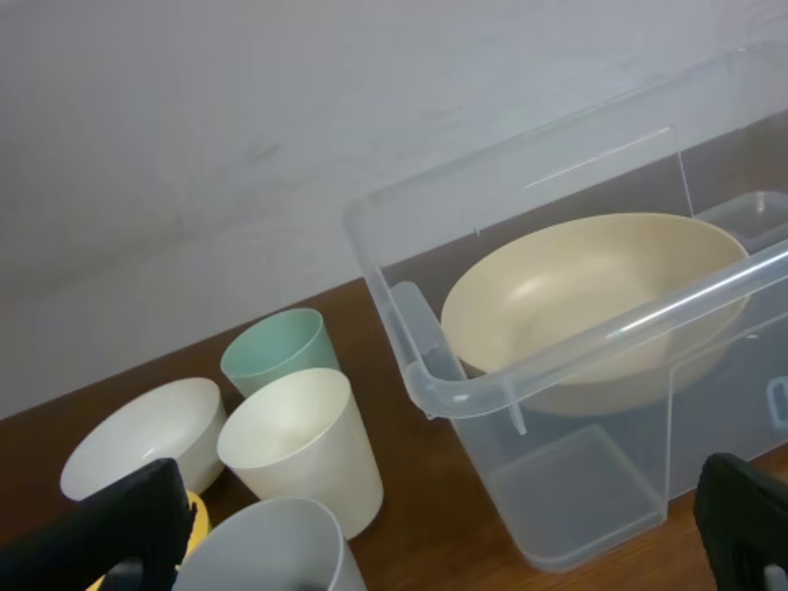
For the fingers to line up with the cream bowl at 168,426, the hand should shift 9 inches to the left.
Only counting the approach direction, the cream bowl at 168,426 is forward of the fingertip plane by 11 inches.
The distance from the fingertips to the green cup at 284,337 is 13 inches.
